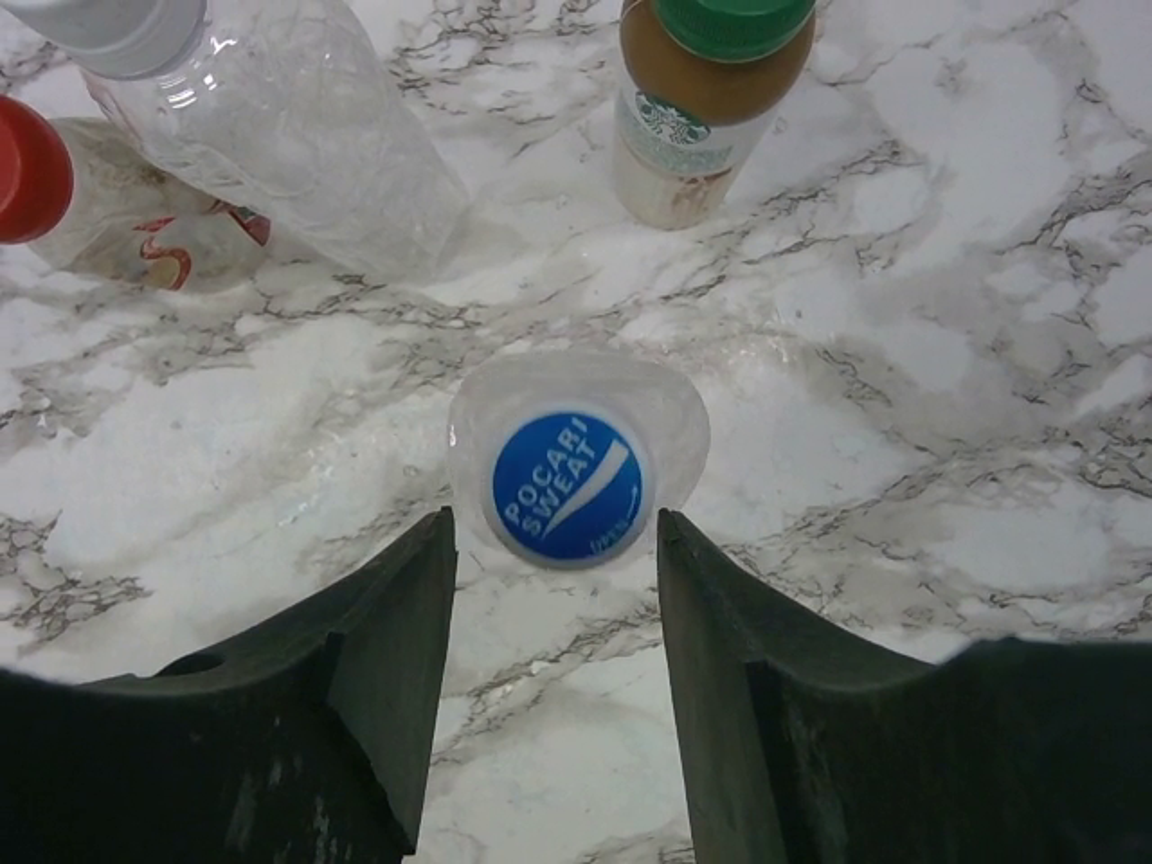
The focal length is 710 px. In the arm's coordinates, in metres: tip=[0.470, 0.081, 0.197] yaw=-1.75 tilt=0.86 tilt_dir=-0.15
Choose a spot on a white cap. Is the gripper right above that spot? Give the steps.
White cap: pixel (108, 27)
Spot straight below the gripper: (586, 476)
Offset right in the picture ≈ -0.076 m
Offset up in the picture ≈ 0.095 m
Picture right, in the arm's axes = (cos(yaw), sin(yaw)) = (cos(-1.75), sin(-1.75)) = (-0.178, -0.984)
Picture up, in the arm's axes = (-sin(yaw), cos(yaw)) = (0.984, -0.178)
Move = offset right · picture right + offset up · picture up = -0.076 · (-0.178, -0.984) + 0.095 · (0.984, -0.178) = (0.107, 0.058) m
Goal = tip + move = (0.470, 0.081) + (0.107, 0.058) = (0.577, 0.139) m
Length of the move = √(0.107² + 0.058²) = 0.122 m
Lined up (within 0.02 m)? 0.122 ≥ 0.02, so no
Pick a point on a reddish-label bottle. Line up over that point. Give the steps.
Reddish-label bottle: pixel (153, 243)
Spot straight below the gripper: (586, 476)
Offset right in the picture ≈ -0.170 m
Offset up in the picture ≈ 0.100 m
Picture right, in the arm's axes = (cos(yaw), sin(yaw)) = (cos(-1.75), sin(-1.75)) = (-0.178, -0.984)
Picture up, in the arm's axes = (-sin(yaw), cos(yaw)) = (0.984, -0.178)
Move = offset right · picture right + offset up · picture up = -0.170 · (-0.178, -0.984) + 0.100 · (0.984, -0.178) = (0.129, 0.149) m
Goal = tip + move = (0.470, 0.081) + (0.129, 0.149) = (0.599, 0.230) m
Length of the move = √(0.129² + 0.149²) = 0.197 m
Lined up to begin with (within 0.02 m)? 0.197 ≥ 0.02, so no
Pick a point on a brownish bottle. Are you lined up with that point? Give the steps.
Brownish bottle: pixel (684, 135)
Spot straight below the gripper: (586, 476)
Offset right in the picture ≈ 0.036 m
Offset up in the picture ≈ 0.106 m
Picture right, in the arm's axes = (cos(yaw), sin(yaw)) = (cos(-1.75), sin(-1.75)) = (-0.178, -0.984)
Picture up, in the arm's axes = (-sin(yaw), cos(yaw)) = (0.984, -0.178)
Move = offset right · picture right + offset up · picture up = 0.036 · (-0.178, -0.984) + 0.106 · (0.984, -0.178) = (0.098, -0.054) m
Goal = tip + move = (0.470, 0.081) + (0.098, -0.054) = (0.568, 0.027) m
Length of the move = √(0.098² + (-0.054)²) = 0.112 m
Lined up (within 0.02 m)? 0.112 ≥ 0.02, so no
